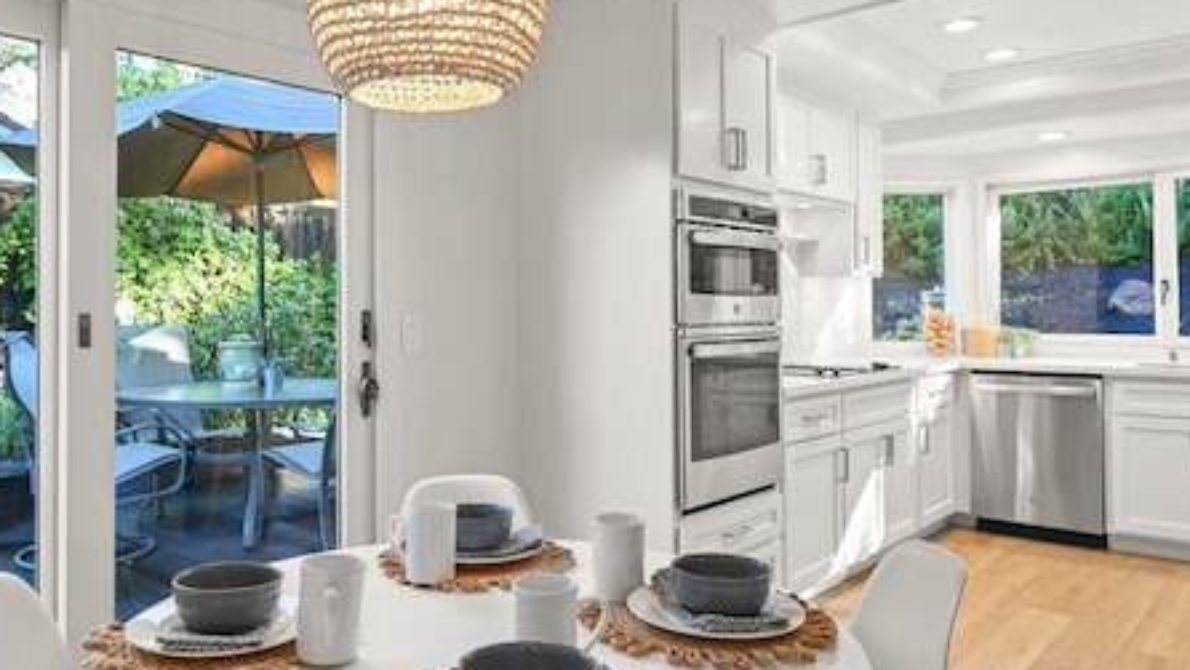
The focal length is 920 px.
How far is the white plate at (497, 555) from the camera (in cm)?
161.9
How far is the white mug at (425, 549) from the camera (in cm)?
151.9
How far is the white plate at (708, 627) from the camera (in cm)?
131.5
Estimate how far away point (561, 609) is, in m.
1.12
